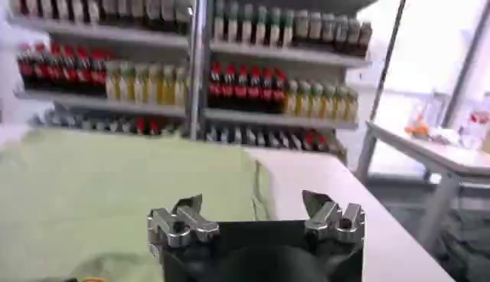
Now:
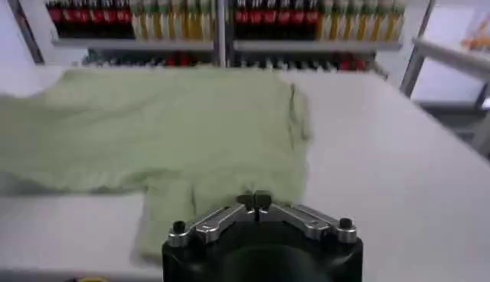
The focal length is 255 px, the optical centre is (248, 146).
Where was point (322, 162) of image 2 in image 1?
hidden
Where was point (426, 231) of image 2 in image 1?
out of view
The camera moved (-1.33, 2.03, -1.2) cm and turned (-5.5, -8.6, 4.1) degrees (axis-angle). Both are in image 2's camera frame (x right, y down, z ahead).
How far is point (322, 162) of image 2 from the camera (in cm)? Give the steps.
Same point in image 1: hidden, so can't triangulate
Estimated depth ≈ 38.4 cm
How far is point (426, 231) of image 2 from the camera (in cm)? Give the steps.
Same point in image 1: out of view, so can't triangulate
Estimated depth ≈ 27.5 cm
